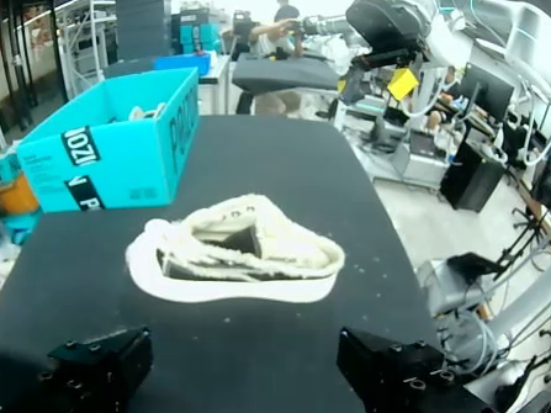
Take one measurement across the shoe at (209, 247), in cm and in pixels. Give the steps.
Real span ≈ 26.4 cm
Endpoints: (128, 247), (342, 249)
Apparent span = sqrt((342 - 128)^2 + (249 - 247)^2) = 214 px
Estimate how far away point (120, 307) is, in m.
0.299
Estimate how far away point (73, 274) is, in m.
0.327
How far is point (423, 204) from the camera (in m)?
1.645
